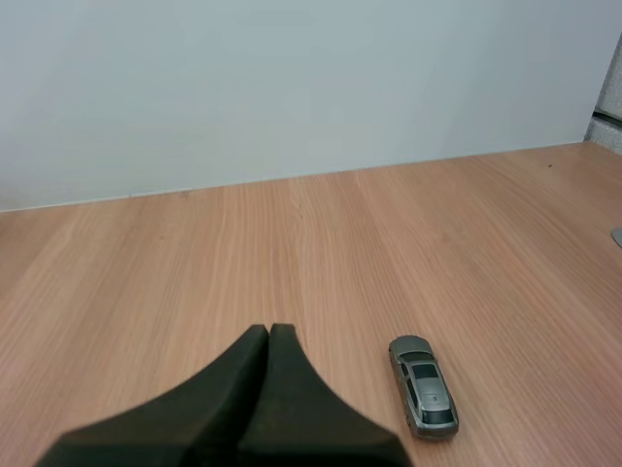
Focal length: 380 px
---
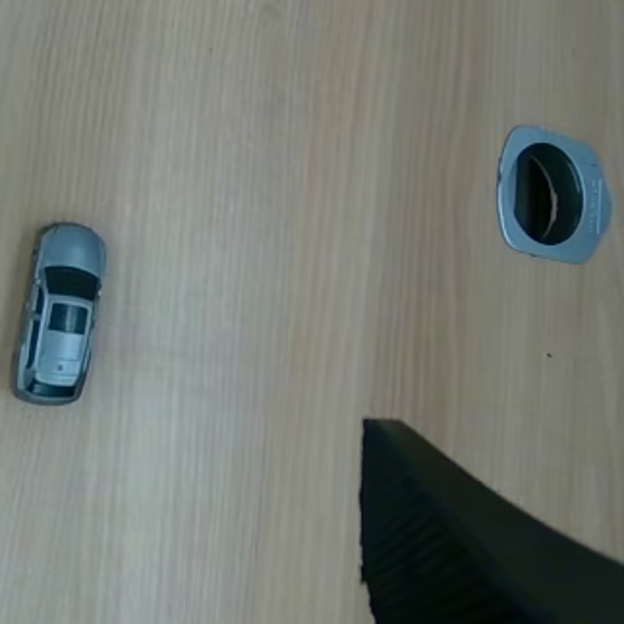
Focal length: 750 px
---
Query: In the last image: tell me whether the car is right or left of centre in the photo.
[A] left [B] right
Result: A
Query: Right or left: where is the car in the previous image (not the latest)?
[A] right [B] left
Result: A
